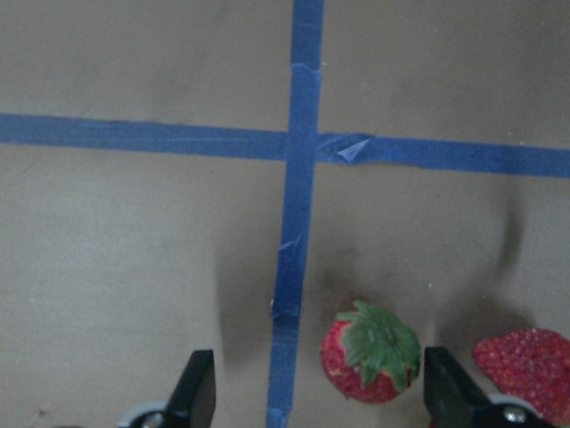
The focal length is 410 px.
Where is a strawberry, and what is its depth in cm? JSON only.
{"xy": [369, 348], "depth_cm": 13.3}
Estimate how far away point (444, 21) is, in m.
0.14
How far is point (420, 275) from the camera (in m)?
0.15
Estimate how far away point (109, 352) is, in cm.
15.9
